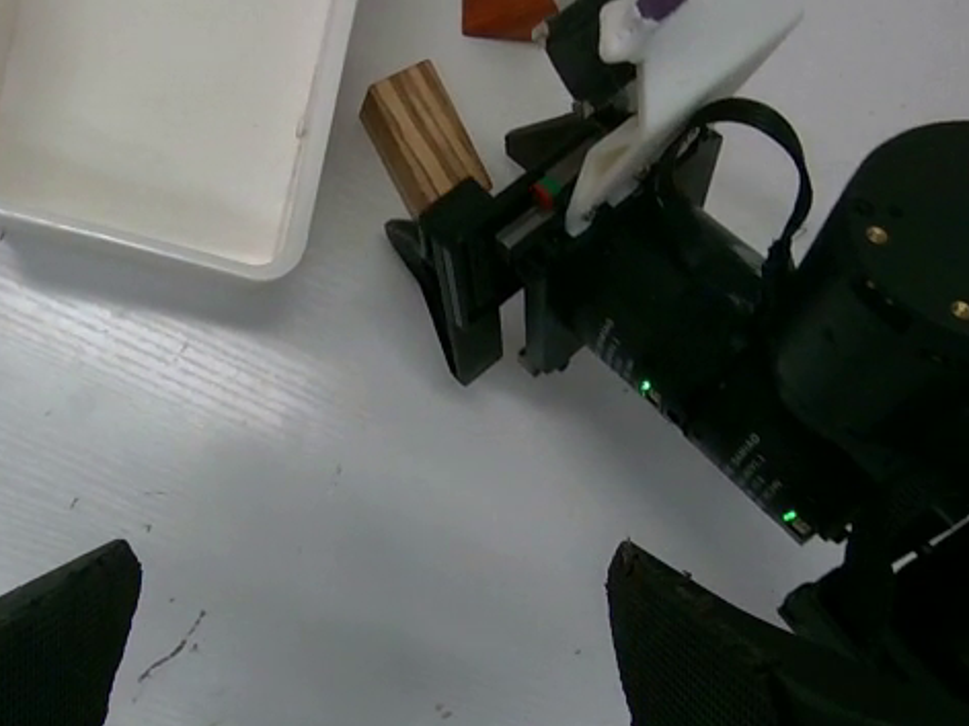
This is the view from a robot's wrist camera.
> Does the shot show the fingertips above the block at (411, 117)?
No.
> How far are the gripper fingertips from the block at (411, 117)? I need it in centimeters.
It's 24.1 cm.
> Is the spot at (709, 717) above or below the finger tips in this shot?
In the shot, the spot at (709, 717) is below the finger tips.
